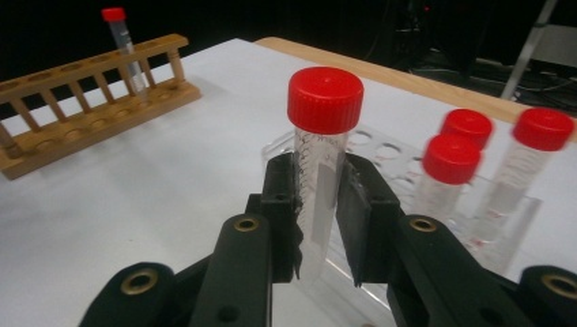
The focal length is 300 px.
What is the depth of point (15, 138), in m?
0.35
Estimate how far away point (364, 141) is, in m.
0.22
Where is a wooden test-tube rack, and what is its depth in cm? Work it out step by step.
Location: (33, 149)
Edge pixels: (81, 60), (104, 140)
Span in the image = sqrt((104 - 81)^2 + (140 - 60)^2) = 83 px
Actual span ≈ 9.3 cm
Distance from the camera = focal length * actual span / span in the image = 300 * 9.3 / 83 = 33.6 cm
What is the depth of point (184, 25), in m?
1.16
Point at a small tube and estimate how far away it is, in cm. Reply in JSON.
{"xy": [325, 89], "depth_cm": 6.5}
